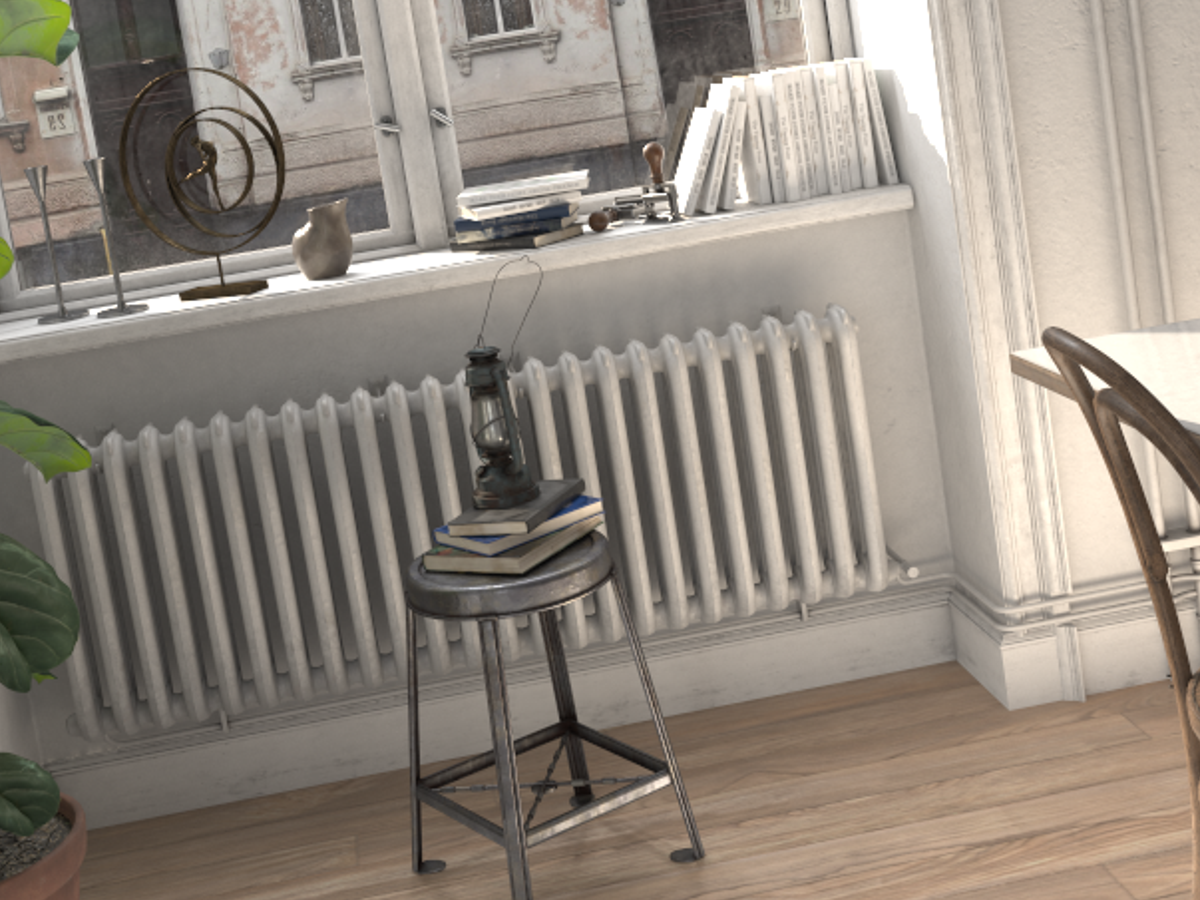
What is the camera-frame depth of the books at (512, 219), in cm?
335.7
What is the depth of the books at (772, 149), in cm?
341.2
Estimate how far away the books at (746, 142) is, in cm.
342.8
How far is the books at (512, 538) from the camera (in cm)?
285.5
